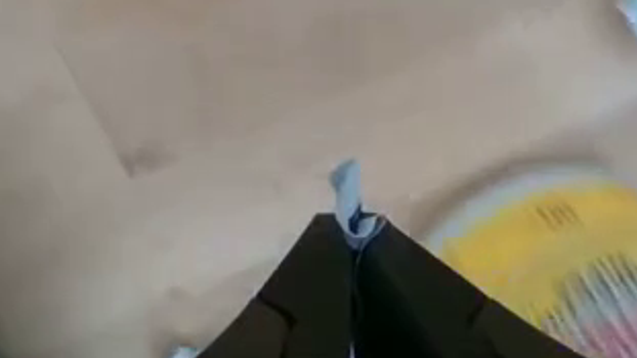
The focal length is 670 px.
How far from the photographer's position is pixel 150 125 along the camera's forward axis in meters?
0.182

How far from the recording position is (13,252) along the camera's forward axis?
191mm

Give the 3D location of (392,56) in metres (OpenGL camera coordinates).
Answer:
(0.021, 0.035, -0.190)

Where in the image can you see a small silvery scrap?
[345,207]

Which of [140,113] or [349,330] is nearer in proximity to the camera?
[349,330]

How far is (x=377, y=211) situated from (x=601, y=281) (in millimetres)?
70

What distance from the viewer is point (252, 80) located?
0.599 ft

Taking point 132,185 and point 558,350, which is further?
point 132,185

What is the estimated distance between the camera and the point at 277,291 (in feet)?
0.254

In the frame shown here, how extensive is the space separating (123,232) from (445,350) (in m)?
0.149

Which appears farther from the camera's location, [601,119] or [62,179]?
[601,119]

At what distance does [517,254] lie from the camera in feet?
0.617

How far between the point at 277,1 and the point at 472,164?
8.6 centimetres

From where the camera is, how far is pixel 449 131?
0.685 ft

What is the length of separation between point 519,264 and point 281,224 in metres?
0.071

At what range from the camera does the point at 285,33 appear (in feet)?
0.583

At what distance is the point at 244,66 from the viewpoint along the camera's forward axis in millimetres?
180

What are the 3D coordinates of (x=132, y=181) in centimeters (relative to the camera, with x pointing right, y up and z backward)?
(-5.4, 0.0, -18.9)
